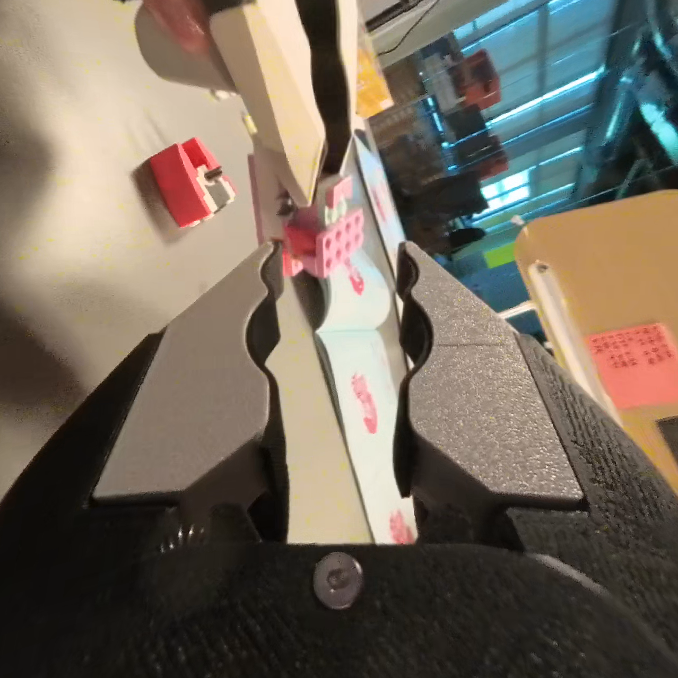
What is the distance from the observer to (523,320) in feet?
15.805

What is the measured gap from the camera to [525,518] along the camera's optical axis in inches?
2.53

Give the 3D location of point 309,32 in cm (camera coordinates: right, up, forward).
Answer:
(-1.0, 10.5, 13.2)

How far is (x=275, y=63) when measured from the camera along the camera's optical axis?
10.7 cm

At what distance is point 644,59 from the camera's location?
3.613m

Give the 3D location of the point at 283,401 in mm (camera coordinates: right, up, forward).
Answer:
(-29, -29, 224)

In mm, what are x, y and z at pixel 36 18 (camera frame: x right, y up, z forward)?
(-112, 119, 143)

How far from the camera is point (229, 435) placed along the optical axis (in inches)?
2.94

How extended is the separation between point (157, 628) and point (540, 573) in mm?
44

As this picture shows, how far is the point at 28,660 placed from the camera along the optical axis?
50 mm

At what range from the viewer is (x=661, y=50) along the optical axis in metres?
3.192

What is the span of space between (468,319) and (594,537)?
0.159 ft

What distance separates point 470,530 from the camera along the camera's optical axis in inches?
2.75

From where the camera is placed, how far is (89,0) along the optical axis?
170mm

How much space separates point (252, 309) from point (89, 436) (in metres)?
0.041

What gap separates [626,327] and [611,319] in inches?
0.61
